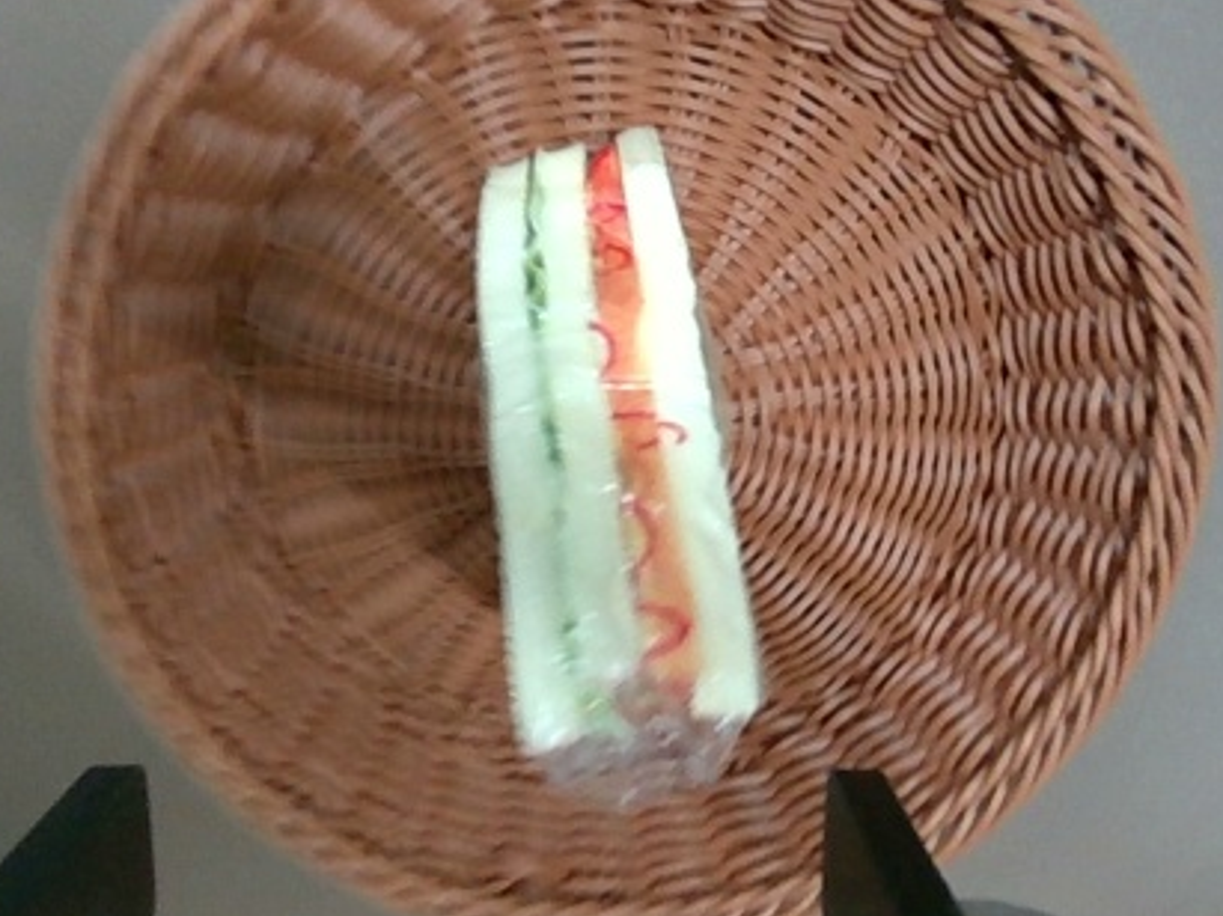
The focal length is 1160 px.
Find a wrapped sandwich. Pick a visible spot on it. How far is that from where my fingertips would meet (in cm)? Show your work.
Where the fingertips would meet: pixel (496, 786), depth ≈ 16.3 cm
Wrapped sandwich: pixel (611, 468), depth ≈ 23.4 cm
Forward = object depth − fingertip depth = 23.4 − 16.3 = 7.1 cm
Right of the fingertips ≈ 1.8 cm
Down from the fingertips ≈ -4.2 cm
Straight-line distance = √(forward² + right² + down²) = √(7.1² + 1.8² + (-4.2)²) = 8.4 cm
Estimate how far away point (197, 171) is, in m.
0.29
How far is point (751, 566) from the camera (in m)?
0.34
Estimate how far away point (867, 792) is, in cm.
13.6
